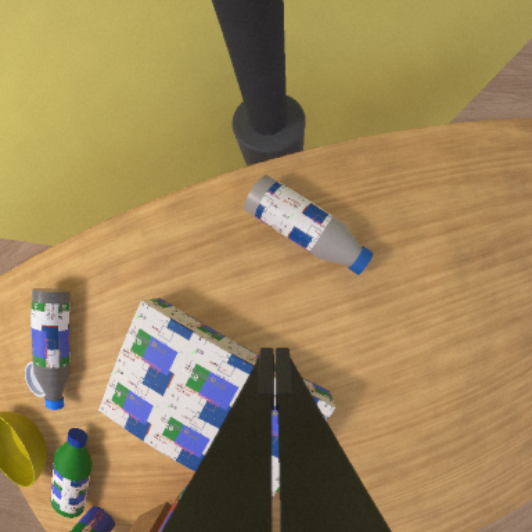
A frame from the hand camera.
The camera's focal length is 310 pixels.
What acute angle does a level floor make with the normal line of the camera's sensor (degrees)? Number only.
84
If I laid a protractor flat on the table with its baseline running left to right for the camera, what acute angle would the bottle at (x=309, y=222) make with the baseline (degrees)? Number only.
34
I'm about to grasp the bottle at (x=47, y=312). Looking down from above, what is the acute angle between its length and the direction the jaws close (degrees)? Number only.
84
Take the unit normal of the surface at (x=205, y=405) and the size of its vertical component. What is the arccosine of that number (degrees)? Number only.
0
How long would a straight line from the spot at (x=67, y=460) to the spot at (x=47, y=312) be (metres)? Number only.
0.215
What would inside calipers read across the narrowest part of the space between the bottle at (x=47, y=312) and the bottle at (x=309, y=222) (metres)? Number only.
0.259
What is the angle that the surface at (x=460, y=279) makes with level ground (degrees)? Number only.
0
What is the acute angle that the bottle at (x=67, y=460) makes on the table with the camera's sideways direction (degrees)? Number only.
65
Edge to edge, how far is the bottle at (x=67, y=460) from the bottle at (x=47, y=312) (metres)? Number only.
0.032
